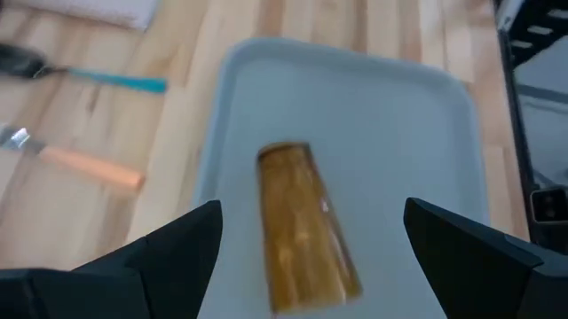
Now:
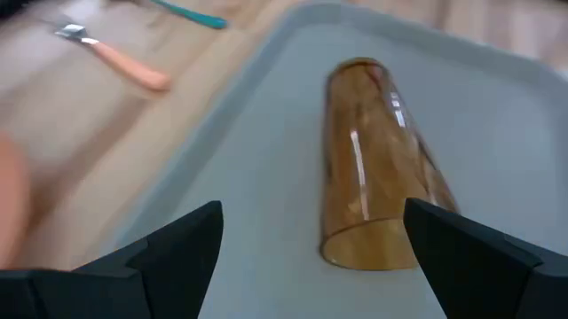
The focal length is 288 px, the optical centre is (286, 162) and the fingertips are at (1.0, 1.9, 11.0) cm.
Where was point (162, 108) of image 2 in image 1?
[145, 204]
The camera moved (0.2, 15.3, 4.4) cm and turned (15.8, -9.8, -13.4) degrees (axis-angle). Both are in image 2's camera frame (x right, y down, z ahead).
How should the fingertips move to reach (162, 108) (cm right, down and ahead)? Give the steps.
Same point in image 1: (145, 204)
Lens distortion: small
Corrected for the turn = (145, 204) rotated by (-15.8, 9.8, 13.4) degrees = (180, 255)
Shift in y = 255 - 108 = 147 px
Pixels from centre = 255 - 162 = 93 px
Depth = (focal length * move down - pixels from centre * move ahead) / shift = (288 * 15.3 - 93 * 4.4) / 147 = (4406.4 - 409.2) / 147 = 3997.2 / 147 = 27.2 cm
Right of the camera = (x - centre x) * depth / focal length = (162 - 286) * 27.2 / 288 = -11.7 cm
Down from the camera = (y - centre y) * depth / focal length = (108 - 162) * 27.2 / 288 = -5.1 cm
Offset = (right, down, depth) - fingertips = (-11.7, -5.1, 27.2) - (1.0, 1.9, 11.0) = (-12.7, -7.0, 16.2) cm
Between the fingers? no
